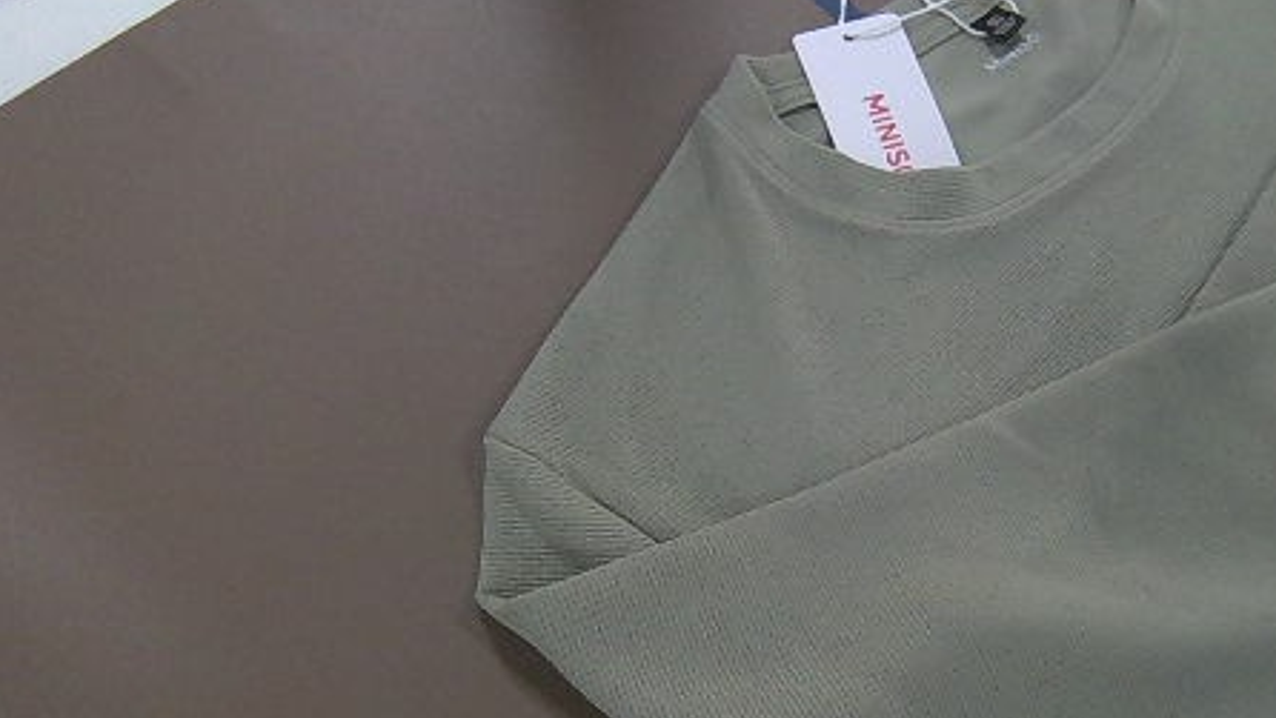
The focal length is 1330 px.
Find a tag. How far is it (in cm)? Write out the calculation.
Location: (876, 101)
Opposite edges: (824, 121), (925, 80)
Span in the image = sqrt((925 - 824)^2 + (121 - 80)^2) = 109 px
True span: about 4.1 cm
Depth = focal length * true span / span in the image = 1330 * 4.1 / 109 = 50.0 cm
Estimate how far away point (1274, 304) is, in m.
0.450
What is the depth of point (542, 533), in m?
0.402
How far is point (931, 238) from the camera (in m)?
0.453
